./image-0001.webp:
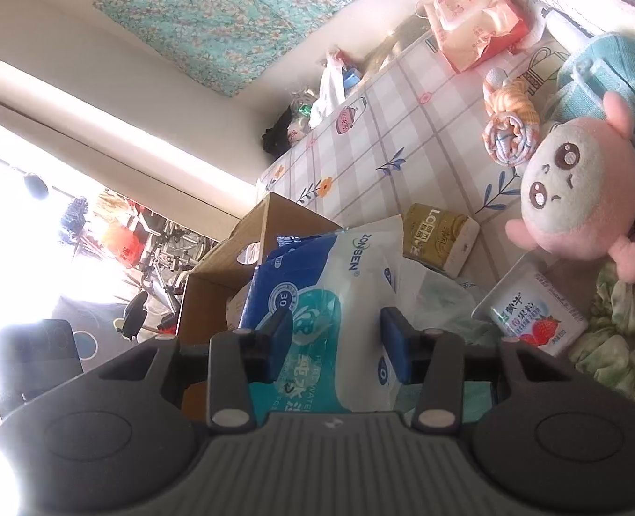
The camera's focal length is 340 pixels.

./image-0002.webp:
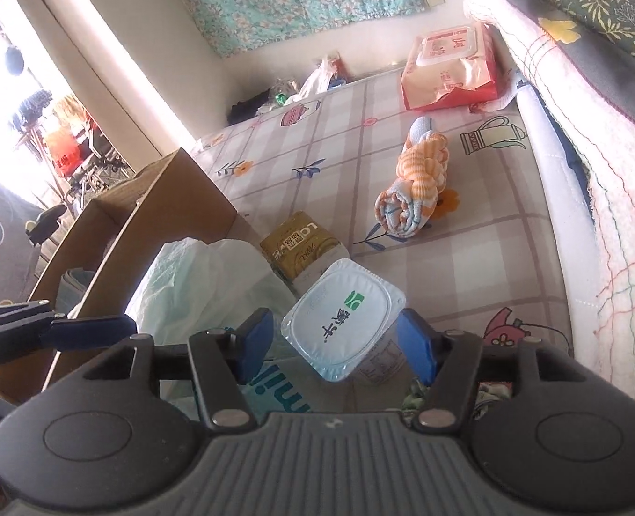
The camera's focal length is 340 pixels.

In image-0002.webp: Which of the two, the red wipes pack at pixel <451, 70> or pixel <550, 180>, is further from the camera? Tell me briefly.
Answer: The red wipes pack at pixel <451, 70>, by depth.
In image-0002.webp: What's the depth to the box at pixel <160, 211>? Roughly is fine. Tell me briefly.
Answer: Roughly 347 millimetres.
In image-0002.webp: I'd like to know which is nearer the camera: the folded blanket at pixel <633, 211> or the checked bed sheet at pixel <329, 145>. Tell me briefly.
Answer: The folded blanket is closer.
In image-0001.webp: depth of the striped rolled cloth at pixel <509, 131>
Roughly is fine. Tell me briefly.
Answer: Its depth is about 236 millimetres.
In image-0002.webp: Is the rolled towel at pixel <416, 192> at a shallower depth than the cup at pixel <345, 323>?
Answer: Nope.
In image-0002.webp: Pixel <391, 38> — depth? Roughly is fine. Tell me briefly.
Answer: About 1540 millimetres.
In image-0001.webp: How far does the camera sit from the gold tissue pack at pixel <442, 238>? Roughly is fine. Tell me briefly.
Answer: I'd estimate 294 millimetres.
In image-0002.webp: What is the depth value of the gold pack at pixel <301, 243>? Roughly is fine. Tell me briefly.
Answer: Its depth is about 305 millimetres.
